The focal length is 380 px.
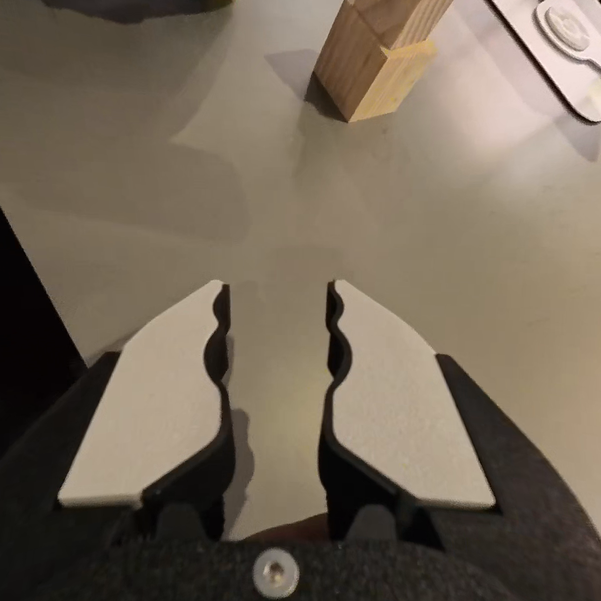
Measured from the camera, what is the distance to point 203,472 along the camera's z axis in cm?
6.7

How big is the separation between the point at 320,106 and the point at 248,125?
0.063 metres

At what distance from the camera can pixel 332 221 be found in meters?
0.241

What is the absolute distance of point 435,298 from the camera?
0.249 m

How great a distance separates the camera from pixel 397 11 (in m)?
0.226

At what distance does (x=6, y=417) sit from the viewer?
0.247 m

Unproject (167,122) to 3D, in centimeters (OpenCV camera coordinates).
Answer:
(-7.9, -10.4, 22.0)

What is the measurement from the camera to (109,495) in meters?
0.059

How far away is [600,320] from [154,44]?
14.76 inches

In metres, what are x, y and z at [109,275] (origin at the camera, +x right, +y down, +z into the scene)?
(-0.093, -0.012, 0.176)

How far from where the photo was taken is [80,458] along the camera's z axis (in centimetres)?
6.4

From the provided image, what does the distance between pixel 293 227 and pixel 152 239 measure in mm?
82

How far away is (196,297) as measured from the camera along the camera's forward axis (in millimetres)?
112

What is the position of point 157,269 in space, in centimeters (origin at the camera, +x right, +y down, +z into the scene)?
(-7.3, -1.5, 18.6)

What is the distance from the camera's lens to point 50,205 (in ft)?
0.583

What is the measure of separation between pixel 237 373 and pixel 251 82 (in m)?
0.197
